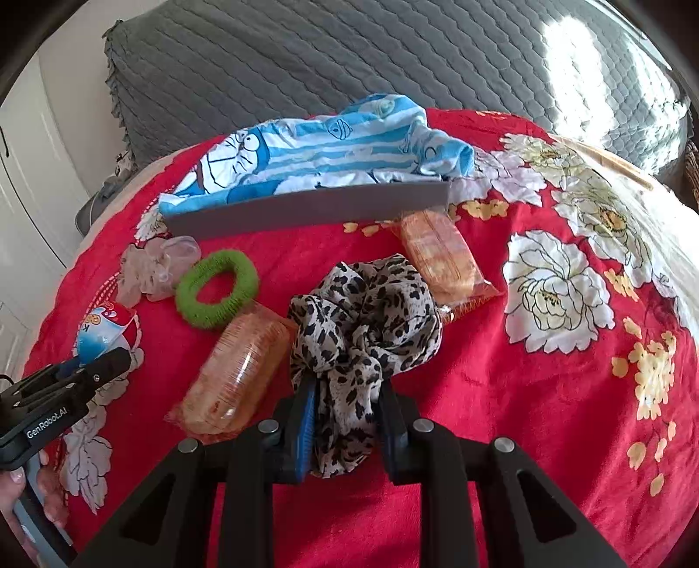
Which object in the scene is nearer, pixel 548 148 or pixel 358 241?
pixel 358 241

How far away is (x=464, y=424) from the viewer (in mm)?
117

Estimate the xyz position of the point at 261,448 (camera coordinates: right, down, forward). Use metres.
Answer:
(-0.024, 0.040, 0.065)

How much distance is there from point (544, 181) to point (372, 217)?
216 mm

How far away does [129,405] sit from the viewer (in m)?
0.149

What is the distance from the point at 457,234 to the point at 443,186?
54 mm

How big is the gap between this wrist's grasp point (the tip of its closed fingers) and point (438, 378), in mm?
47

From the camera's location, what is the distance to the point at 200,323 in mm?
173

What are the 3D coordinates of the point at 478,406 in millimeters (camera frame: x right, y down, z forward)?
(68, 53, 121)

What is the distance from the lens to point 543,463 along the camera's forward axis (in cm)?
9.0

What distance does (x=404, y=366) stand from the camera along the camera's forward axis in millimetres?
107

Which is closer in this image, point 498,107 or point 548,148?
point 548,148

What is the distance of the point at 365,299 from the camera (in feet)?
0.407

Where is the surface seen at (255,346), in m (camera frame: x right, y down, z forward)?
(-0.050, 0.023, 0.142)

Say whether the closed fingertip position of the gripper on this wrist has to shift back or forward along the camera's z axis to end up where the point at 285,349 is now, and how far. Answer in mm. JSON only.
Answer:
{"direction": "forward", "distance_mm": 24}

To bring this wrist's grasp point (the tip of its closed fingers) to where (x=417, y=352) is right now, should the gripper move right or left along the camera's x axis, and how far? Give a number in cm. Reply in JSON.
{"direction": "right", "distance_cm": 2.8}

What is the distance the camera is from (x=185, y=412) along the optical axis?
0.397ft

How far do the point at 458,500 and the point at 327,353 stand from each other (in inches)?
2.90

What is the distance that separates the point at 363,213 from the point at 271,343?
0.140 meters

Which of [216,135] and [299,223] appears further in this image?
[216,135]

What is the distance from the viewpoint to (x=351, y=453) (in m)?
0.092

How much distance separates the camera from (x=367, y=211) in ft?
0.733

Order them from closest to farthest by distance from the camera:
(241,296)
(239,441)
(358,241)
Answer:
(239,441), (241,296), (358,241)

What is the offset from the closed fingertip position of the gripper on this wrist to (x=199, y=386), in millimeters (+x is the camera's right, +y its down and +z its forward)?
(-84, 9, 1)

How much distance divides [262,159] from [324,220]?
199 mm

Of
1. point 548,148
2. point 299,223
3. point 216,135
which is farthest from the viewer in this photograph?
point 216,135

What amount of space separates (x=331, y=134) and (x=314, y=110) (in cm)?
28.4
